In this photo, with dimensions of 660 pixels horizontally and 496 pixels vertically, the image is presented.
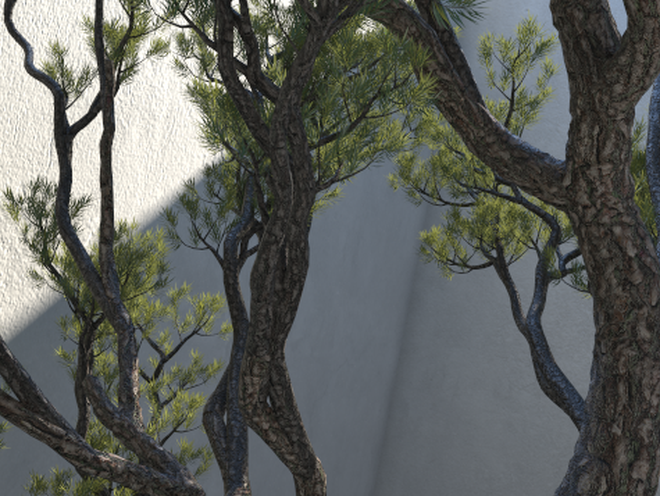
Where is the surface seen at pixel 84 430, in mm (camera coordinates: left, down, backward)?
(467, 347, -2349)

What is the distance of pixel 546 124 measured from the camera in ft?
16.4

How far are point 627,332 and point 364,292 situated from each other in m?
3.01

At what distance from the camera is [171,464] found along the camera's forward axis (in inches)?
79.2

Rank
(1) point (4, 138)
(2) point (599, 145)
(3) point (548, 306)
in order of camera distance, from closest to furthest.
1. (2) point (599, 145)
2. (1) point (4, 138)
3. (3) point (548, 306)

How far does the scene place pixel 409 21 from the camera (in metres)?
1.86

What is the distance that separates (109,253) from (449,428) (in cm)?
299

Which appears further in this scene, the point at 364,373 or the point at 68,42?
the point at 364,373

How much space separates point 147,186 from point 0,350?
1.74 meters

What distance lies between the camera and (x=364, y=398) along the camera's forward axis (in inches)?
193

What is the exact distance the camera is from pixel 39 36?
311cm

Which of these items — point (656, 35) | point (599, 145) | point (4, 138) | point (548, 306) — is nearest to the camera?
point (656, 35)

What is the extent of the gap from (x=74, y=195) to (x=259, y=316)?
1.85 meters

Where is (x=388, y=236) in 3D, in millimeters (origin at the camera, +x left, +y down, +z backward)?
(-233, -43, -4900)

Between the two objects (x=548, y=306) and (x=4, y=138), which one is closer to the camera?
(x=4, y=138)

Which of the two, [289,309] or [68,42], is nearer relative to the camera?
[289,309]

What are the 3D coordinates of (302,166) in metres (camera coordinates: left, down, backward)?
(0.03, -0.10, -1.54)

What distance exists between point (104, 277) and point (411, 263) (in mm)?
3020

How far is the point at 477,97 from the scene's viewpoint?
1.91m

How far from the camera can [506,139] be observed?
1.89 m

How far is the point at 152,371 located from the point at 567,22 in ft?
7.28

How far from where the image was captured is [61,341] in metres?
3.31

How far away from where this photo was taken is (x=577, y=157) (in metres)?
1.82
